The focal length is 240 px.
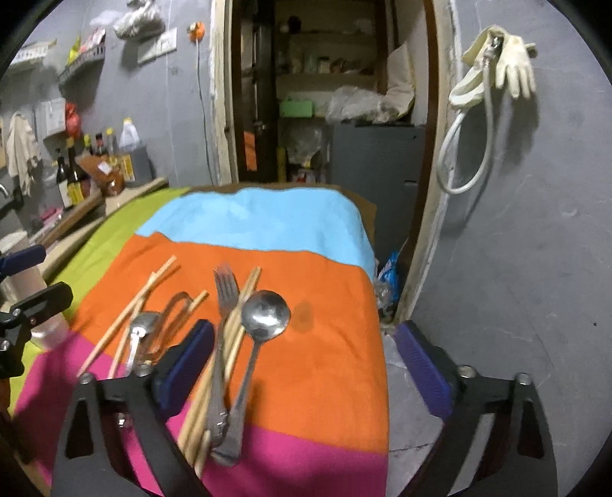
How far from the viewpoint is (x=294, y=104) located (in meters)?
1.517

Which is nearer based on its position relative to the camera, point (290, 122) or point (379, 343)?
point (379, 343)

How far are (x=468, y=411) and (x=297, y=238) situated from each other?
26.9 cm

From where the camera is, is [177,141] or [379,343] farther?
[177,141]

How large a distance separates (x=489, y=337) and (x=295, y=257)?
649 millimetres

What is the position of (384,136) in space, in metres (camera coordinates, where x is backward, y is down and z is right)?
(-0.918, -0.536, 0.364)

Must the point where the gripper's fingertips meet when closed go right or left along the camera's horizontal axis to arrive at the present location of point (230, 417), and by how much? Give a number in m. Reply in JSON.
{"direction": "left", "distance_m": 0.049}

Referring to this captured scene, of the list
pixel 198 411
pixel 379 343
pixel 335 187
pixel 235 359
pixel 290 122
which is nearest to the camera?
pixel 198 411

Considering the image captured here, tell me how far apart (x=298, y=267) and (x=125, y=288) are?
218 millimetres

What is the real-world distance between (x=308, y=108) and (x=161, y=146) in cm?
126.1

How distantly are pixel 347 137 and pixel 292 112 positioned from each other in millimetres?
882

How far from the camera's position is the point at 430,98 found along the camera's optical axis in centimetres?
59.0

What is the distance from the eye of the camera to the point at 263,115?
4.103 ft

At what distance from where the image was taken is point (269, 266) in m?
0.261

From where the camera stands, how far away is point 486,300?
544 millimetres

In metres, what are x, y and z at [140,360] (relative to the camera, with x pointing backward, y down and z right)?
(-0.150, 0.090, -0.139)

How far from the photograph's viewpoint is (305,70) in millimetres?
1446

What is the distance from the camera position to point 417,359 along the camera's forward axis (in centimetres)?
8.1

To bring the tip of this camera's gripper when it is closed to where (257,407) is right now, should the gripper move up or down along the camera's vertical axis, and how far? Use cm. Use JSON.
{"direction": "down", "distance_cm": 6.8}

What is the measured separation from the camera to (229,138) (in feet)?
2.178

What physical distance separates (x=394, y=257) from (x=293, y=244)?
1.015 metres

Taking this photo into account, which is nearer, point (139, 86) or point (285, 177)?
point (139, 86)

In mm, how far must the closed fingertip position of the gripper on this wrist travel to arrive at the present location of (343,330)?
76

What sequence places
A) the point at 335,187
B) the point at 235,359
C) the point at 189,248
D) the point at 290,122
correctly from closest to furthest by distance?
the point at 235,359 < the point at 189,248 < the point at 335,187 < the point at 290,122

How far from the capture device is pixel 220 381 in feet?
0.472

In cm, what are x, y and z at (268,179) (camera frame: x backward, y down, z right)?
(-148.9, -50.3, -23.2)

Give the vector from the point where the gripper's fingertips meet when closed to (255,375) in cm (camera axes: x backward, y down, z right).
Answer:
(-2.7, 5.3, -3.7)
